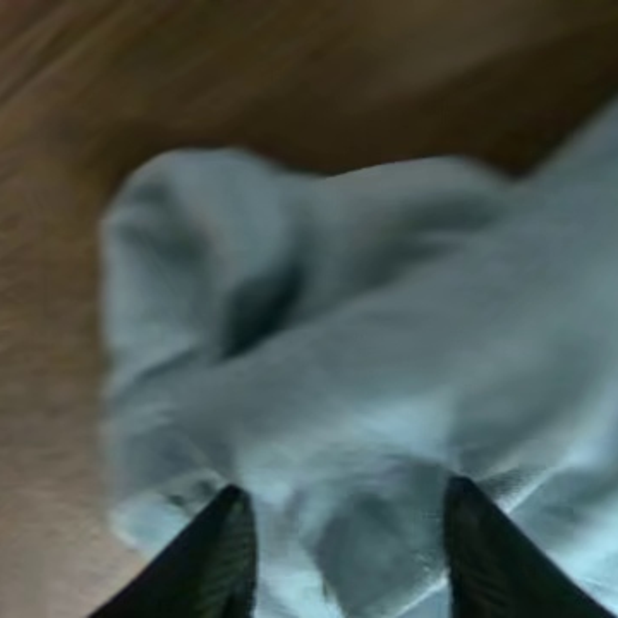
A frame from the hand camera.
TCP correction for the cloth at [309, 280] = Left: 0.8 cm and up: 3.0 cm
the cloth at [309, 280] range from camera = 10.8 cm
